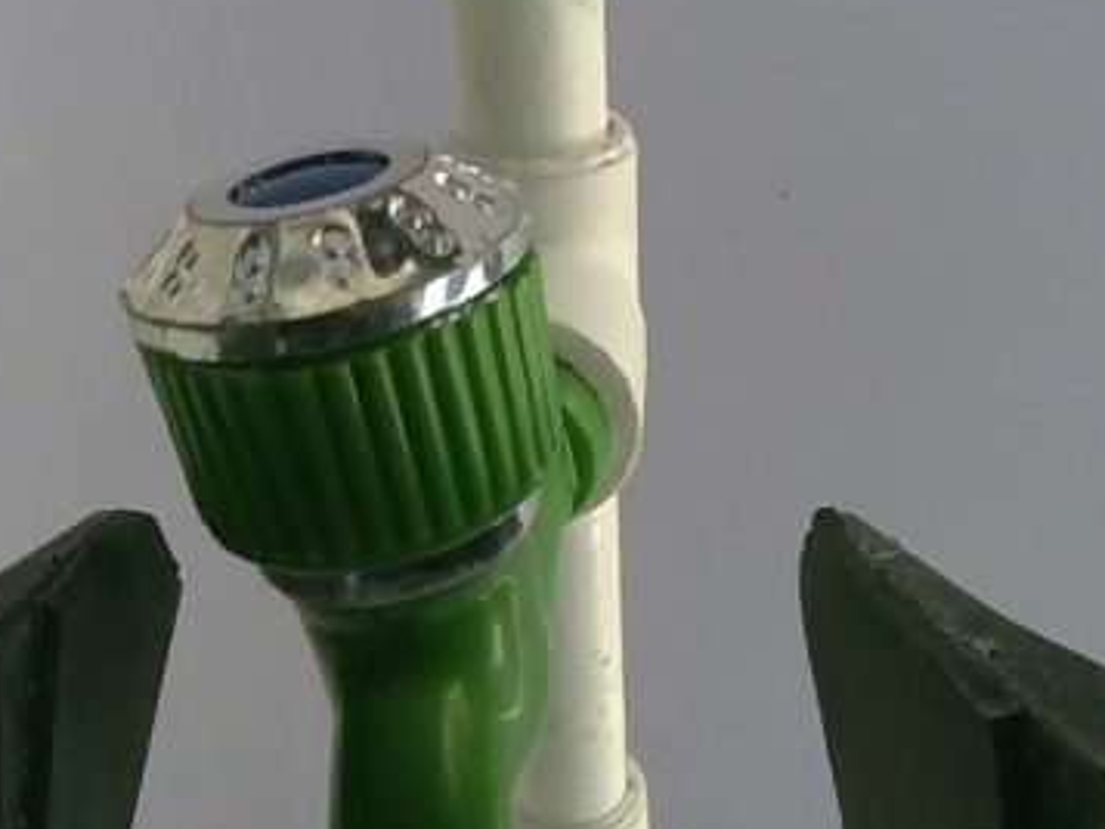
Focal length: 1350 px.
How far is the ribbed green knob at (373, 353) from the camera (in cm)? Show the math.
Actual span ≈ 3.5 cm
Edge pixels: (165, 416), (542, 303)
Span in pixels = √((542 - 165)² + (416 - 303)²) = 394 px
Depth = focal length · actual span / span in pixels = 1350 · 3.5 / 394 = 12.0 cm
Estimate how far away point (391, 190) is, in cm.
11.7
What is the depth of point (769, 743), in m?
0.673
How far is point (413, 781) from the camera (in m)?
0.125
